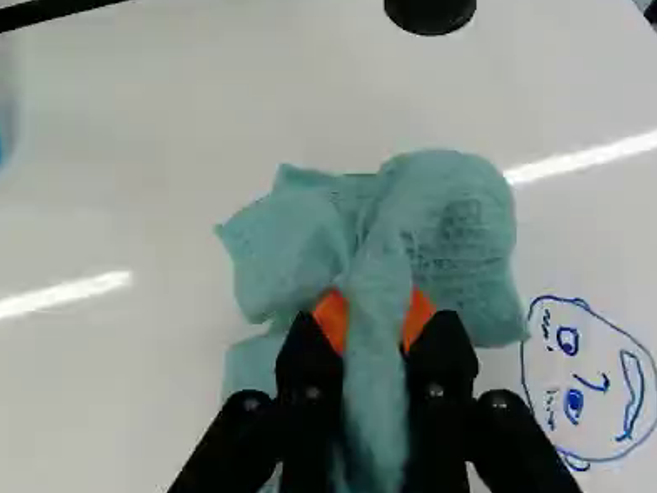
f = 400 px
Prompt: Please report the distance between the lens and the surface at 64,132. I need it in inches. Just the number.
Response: 14.3

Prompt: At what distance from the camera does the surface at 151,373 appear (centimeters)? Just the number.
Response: 28.7

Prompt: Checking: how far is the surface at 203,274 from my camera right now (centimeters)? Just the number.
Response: 30.9

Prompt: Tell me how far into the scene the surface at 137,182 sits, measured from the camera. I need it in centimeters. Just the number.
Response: 34.0

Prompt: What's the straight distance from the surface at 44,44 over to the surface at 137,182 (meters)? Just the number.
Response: 0.192

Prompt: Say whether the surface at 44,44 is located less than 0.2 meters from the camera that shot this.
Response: no

